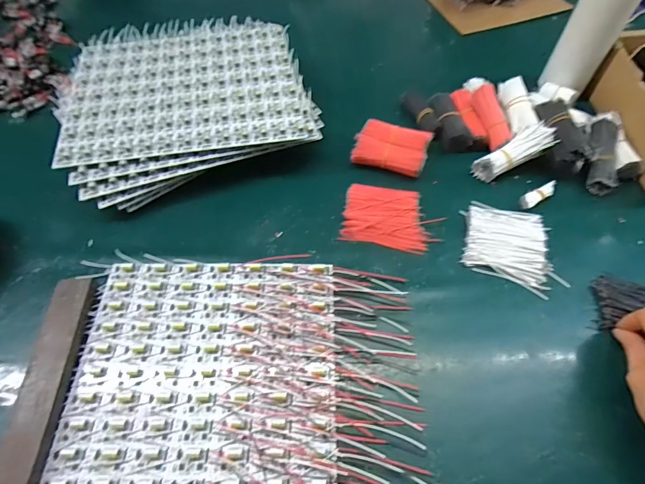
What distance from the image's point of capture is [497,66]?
746 mm

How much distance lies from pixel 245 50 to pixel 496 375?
1.697 feet

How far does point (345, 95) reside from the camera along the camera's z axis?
1.880 ft

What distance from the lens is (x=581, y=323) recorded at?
1.311ft

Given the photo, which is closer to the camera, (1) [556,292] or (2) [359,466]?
(2) [359,466]

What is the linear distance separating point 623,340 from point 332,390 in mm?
282

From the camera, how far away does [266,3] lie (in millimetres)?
783

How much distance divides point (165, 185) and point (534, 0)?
29.93 inches

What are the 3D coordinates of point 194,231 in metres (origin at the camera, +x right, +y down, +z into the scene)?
(-0.151, -0.012, 0.455)

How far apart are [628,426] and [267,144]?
458mm

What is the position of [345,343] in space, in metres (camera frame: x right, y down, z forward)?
(0.023, 0.100, 0.382)

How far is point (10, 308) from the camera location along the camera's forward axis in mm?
398

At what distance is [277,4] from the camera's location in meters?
0.78

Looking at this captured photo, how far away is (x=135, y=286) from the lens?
0.41 metres

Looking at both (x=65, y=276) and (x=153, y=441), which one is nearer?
(x=153, y=441)

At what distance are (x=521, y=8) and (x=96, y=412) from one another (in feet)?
2.99

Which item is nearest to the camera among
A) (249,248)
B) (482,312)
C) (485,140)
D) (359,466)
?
(359,466)

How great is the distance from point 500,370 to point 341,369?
0.497 feet

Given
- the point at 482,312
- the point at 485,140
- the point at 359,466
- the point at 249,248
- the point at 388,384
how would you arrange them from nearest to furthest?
the point at 359,466 < the point at 388,384 < the point at 482,312 < the point at 249,248 < the point at 485,140

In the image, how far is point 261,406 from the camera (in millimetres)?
349

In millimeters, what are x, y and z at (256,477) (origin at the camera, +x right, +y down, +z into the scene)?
(-54, 194, 316)

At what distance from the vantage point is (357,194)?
0.48 metres
